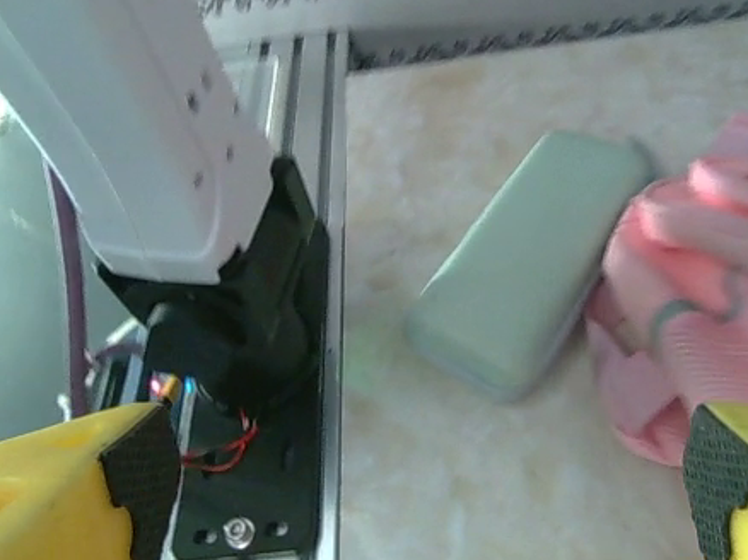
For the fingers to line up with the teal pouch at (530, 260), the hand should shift 5.3 cm to the right.
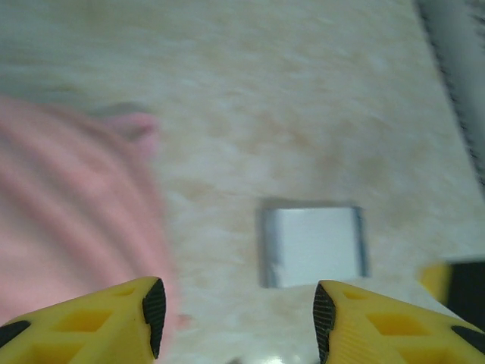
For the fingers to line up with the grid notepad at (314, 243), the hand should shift 9.2 cm to the right.
